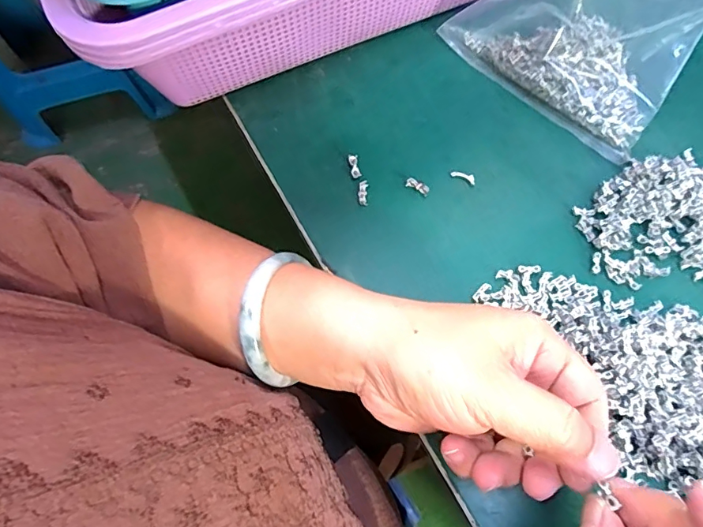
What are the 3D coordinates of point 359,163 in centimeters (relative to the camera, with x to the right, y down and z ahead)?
(0.5, -6.3, 29.6)

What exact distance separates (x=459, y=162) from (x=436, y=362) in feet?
0.525

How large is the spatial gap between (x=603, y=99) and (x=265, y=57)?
0.213 meters

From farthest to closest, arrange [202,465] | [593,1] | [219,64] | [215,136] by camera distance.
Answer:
1. [215,136]
2. [593,1]
3. [219,64]
4. [202,465]

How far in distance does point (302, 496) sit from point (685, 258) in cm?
24.2

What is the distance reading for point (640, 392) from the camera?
226 mm

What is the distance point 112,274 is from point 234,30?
14.0 cm

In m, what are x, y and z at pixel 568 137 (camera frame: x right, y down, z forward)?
(0.140, -0.081, 0.303)

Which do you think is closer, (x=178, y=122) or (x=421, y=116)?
(x=421, y=116)

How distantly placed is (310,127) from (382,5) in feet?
0.286

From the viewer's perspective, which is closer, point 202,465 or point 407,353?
point 202,465

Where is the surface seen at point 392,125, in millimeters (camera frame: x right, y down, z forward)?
(27, -90, 309)

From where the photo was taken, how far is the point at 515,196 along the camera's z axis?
11.30 inches

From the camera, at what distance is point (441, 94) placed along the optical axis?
0.314 meters

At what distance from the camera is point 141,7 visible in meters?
0.231

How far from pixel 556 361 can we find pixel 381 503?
19.7 centimetres

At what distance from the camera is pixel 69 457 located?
0.465ft

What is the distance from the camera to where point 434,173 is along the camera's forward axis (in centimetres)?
29.5

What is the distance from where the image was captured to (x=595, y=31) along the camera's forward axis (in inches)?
11.93

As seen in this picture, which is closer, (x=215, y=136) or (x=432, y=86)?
(x=432, y=86)

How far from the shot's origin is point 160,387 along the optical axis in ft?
0.596

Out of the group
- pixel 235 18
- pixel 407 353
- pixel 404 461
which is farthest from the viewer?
pixel 404 461

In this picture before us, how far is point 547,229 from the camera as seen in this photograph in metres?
0.277
